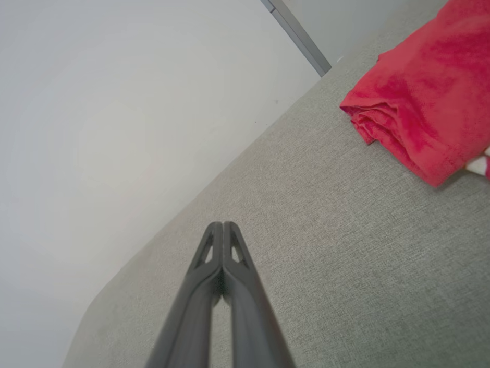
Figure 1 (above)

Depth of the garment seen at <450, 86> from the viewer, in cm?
around 16.1 centimetres
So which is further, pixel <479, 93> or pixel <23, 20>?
pixel <23, 20>
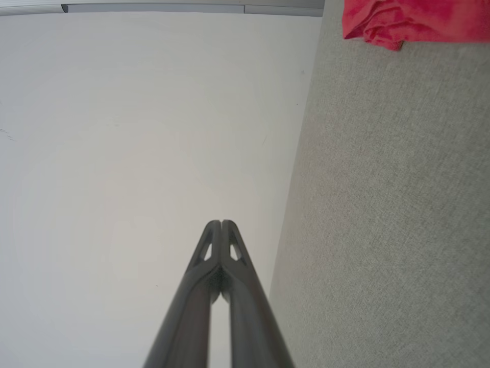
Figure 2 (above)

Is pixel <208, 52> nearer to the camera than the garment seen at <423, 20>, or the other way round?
the garment seen at <423, 20>
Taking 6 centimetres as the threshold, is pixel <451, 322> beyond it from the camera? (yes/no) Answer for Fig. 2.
yes
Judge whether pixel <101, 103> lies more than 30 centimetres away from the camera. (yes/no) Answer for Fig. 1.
yes
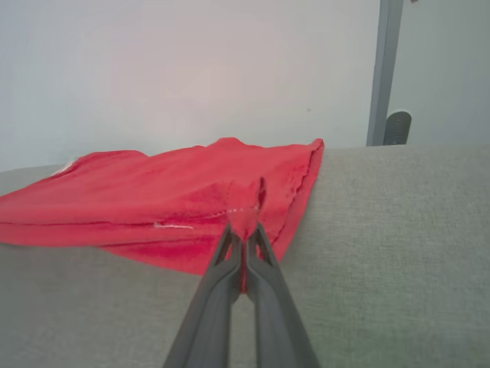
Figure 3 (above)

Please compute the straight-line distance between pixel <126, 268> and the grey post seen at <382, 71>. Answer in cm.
around 44.4 centimetres
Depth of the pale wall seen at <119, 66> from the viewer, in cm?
around 45.9 centimetres
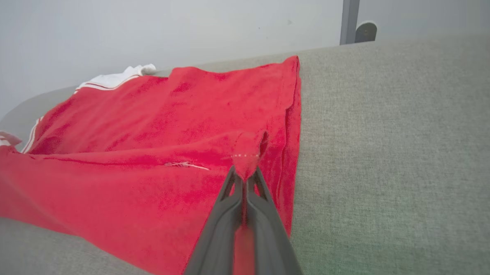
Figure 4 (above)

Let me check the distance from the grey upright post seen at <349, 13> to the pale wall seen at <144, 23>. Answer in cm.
around 45.7 centimetres
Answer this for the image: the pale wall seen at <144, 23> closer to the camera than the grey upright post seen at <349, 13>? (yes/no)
no
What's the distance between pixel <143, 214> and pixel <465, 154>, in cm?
around 25.1 centimetres
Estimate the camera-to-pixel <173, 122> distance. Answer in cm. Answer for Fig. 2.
around 52.5 centimetres
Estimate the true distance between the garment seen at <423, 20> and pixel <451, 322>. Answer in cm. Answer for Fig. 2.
around 16.1 centimetres
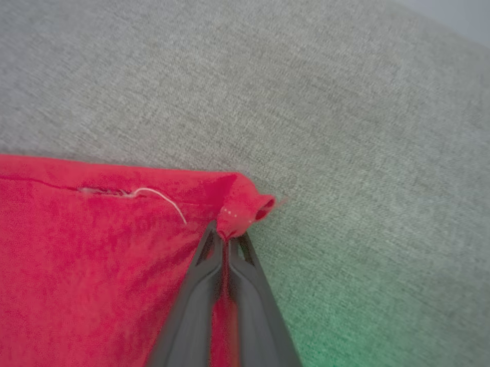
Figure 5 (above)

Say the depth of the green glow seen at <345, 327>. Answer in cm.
around 10.3 centimetres
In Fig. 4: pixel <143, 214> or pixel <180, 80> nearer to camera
pixel <143, 214>
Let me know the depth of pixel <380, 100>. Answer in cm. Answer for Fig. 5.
around 13.5 centimetres
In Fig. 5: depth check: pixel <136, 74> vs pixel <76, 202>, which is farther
pixel <136, 74>
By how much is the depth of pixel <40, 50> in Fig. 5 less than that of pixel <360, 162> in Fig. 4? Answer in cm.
4.5 centimetres
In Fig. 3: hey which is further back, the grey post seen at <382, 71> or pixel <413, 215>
the grey post seen at <382, 71>
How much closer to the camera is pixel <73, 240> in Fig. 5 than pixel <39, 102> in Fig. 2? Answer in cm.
37.1 centimetres
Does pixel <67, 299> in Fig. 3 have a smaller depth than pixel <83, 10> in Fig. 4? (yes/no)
yes
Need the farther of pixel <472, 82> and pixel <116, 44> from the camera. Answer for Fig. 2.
pixel <116, 44>
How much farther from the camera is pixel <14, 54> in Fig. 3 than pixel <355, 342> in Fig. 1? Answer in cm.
32.0 centimetres
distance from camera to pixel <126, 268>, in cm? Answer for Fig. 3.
around 22.8 centimetres
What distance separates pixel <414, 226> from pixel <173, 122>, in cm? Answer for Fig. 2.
around 46.7 centimetres
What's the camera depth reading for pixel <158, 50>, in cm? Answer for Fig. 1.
around 46.6 centimetres
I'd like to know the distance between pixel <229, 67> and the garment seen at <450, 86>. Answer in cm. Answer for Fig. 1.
around 42.4 centimetres
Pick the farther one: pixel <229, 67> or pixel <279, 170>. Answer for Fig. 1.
pixel <229, 67>
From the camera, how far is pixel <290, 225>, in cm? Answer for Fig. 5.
around 11.0 centimetres
